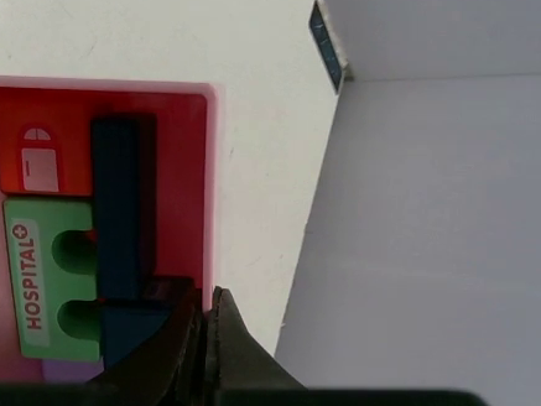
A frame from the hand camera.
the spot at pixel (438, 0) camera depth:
499 mm
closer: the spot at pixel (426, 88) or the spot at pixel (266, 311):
The spot at pixel (266, 311)
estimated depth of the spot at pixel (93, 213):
141 mm
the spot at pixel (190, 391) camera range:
79 mm
